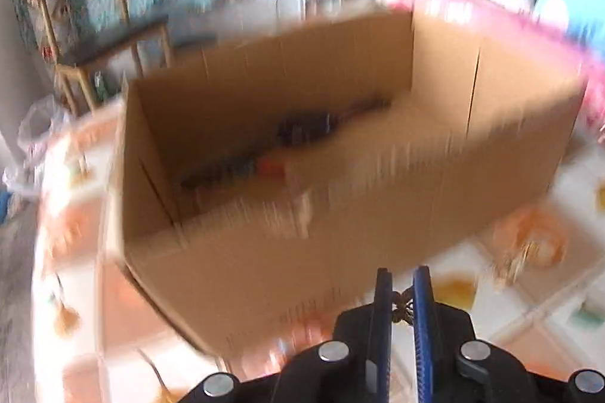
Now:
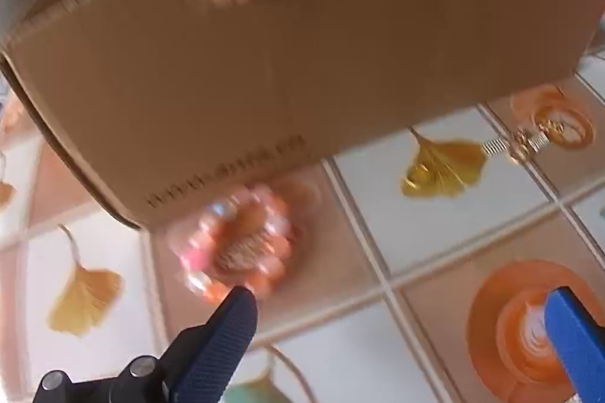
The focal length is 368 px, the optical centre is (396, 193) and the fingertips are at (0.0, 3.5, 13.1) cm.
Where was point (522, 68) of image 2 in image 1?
[502, 205]
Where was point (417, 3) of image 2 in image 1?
[417, 202]
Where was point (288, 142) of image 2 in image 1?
[331, 293]
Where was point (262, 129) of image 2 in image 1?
[313, 289]
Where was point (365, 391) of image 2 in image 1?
out of view
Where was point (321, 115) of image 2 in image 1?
[354, 275]
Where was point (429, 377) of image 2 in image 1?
out of view
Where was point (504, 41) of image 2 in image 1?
[485, 196]
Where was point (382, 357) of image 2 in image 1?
out of view
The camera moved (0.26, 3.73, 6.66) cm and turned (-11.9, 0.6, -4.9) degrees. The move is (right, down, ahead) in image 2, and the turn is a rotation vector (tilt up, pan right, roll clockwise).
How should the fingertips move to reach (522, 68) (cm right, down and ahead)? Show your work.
Match in image 1: (502, 205)
Lens distortion: too large to triangulate
Depth by eye ~ 20.2 cm
Right of the camera ~ 7.5 cm
Down from the camera ~ -7.5 cm
From the fingertips = (right, down, depth) - fingertips = (7.5, -7.5, 20.2) - (0.0, 3.5, 13.1) = (7.5, -11.0, 7.1) cm
Between the fingers? no
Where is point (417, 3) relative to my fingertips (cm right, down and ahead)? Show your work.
Match in image 1: (417, 202)
Lens distortion: too large to triangulate
Depth by eye ~ 12.7 cm
Right of the camera ~ 0.8 cm
Down from the camera ~ -7.2 cm
From the fingertips = (right, down, depth) - fingertips = (0.8, -7.2, 12.7) - (0.0, 3.5, 13.1) = (0.8, -10.7, -0.4) cm
Between the fingers? no
